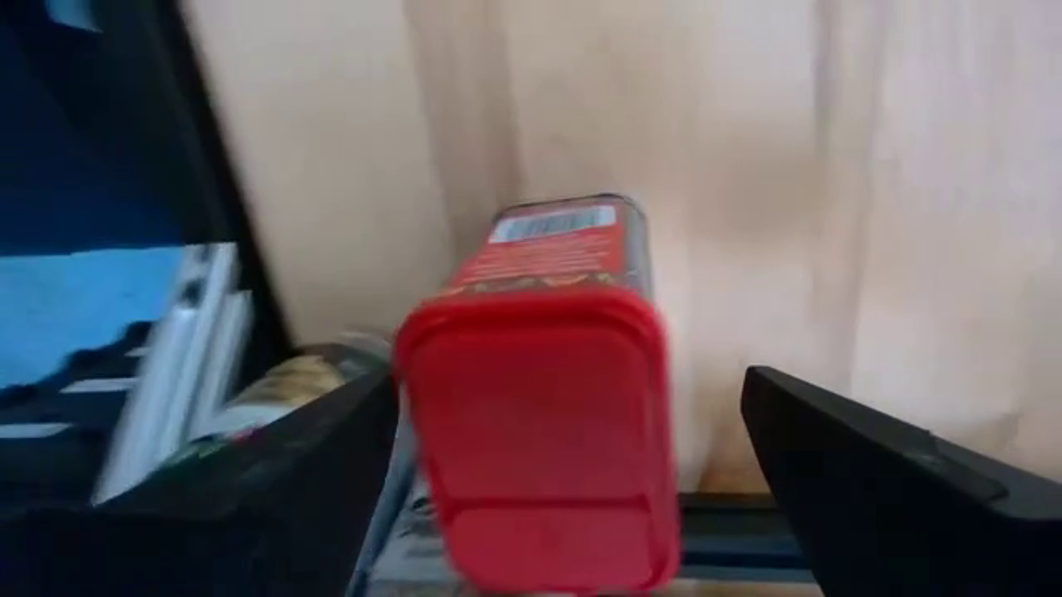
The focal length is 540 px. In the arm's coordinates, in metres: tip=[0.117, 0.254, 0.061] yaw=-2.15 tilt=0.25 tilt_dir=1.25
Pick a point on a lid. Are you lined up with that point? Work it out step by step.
Lid: at (533, 367)
Spot straight below the gripper: (583, 392)
Error right in the picture ≈ -0.007 m
Error up in the picture ≈ 0.014 m
Picture right, in the arm's axes = (cos(yaw), sin(yaw)) = (cos(-2.15), sin(-2.15)) = (-0.547, -0.837)
Picture up, in the arm's axes = (-sin(yaw), cos(yaw)) = (0.837, -0.547)
Move = error right · picture right + error up · picture up = -0.007 · (-0.547, -0.837) + 0.014 · (0.837, -0.547) = (0.016, -0.002) m
Goal = tip + move = (0.117, 0.254) + (0.016, -0.002) = (0.133, 0.252) m
Distance to move = √(0.016² + (-0.002)²) = 0.016 m
Lined up (within 0.02 m)? 0.016 < 0.02, so yes
